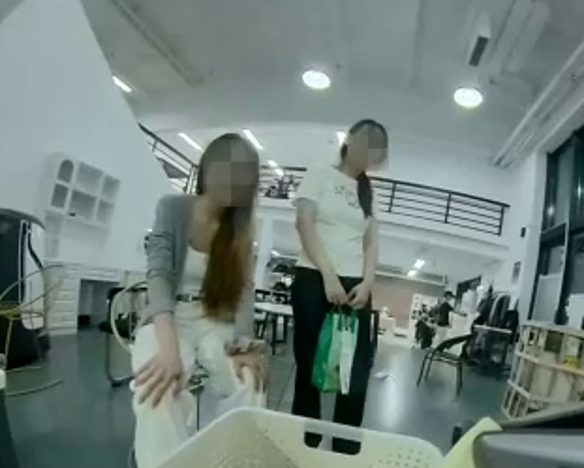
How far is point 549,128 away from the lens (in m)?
3.598

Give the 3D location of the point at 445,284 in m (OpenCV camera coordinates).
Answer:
(3.172, 0.917, 5.277)

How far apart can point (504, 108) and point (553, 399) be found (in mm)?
5101

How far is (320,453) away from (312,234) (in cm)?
96.6

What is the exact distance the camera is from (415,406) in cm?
181.8

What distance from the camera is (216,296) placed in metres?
0.988

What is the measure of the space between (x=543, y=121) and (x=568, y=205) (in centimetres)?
155.4

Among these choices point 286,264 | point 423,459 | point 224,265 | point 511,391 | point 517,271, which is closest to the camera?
point 423,459

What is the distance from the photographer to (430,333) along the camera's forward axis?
14.816 feet

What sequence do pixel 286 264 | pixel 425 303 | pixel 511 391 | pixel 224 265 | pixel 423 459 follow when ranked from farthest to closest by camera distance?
1. pixel 286 264
2. pixel 425 303
3. pixel 511 391
4. pixel 224 265
5. pixel 423 459

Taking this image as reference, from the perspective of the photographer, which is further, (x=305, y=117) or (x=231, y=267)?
(x=305, y=117)

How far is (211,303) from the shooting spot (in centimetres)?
99.1

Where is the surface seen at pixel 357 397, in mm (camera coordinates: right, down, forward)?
(263, 698, 1058)

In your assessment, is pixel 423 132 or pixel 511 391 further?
pixel 423 132

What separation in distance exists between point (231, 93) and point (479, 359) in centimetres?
697.2

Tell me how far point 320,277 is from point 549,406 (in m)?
2.013

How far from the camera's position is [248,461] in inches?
10.94

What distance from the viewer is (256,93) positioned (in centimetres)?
618.1

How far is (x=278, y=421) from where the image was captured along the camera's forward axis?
0.286m

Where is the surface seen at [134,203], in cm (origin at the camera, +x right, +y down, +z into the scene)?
(-221.7, -51.2, 413.9)

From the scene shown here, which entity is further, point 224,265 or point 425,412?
point 425,412

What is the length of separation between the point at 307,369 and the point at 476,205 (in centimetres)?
555.4

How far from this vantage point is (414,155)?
578.4 centimetres
